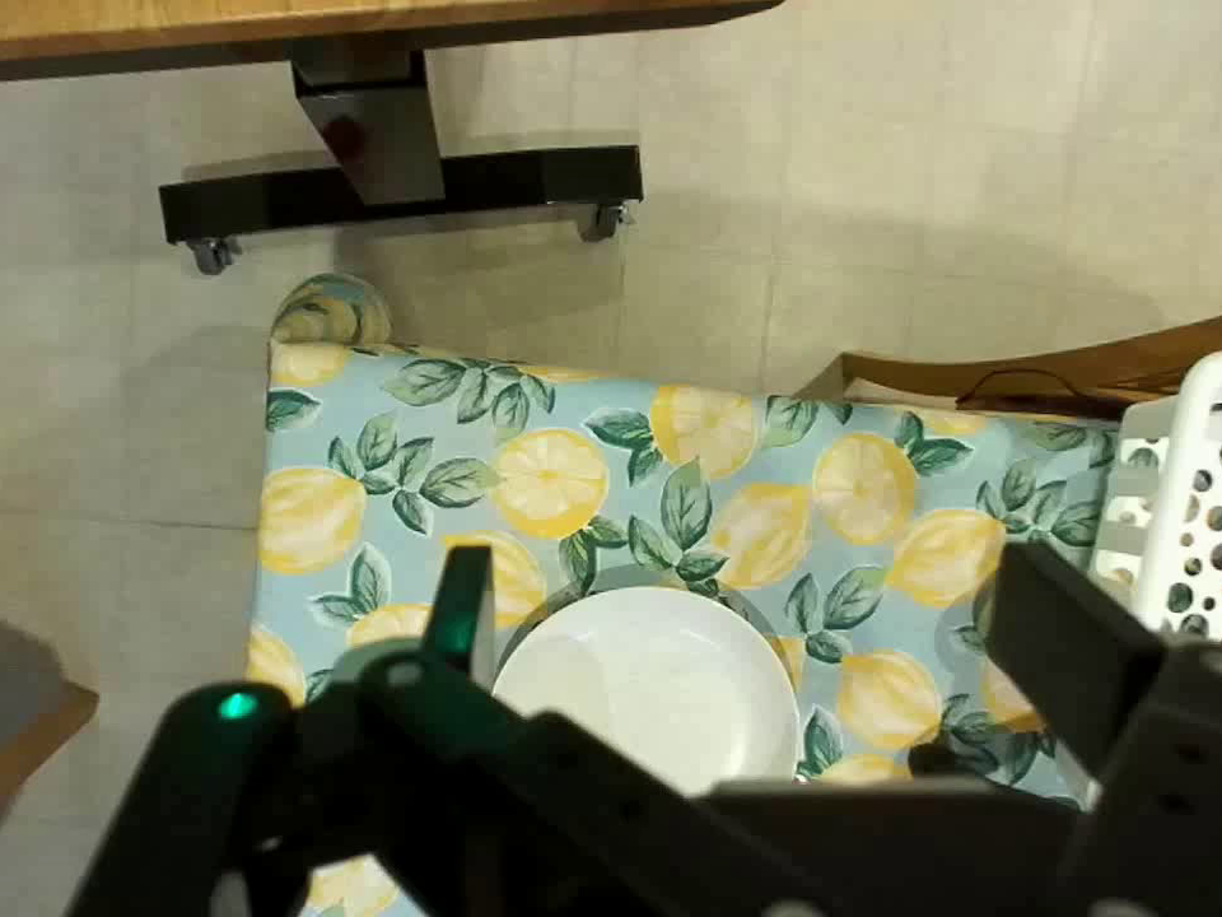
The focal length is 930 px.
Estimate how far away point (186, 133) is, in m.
1.31
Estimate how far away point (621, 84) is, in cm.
135.3
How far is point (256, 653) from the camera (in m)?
0.63
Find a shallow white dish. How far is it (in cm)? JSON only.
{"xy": [644, 660], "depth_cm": 64.5}
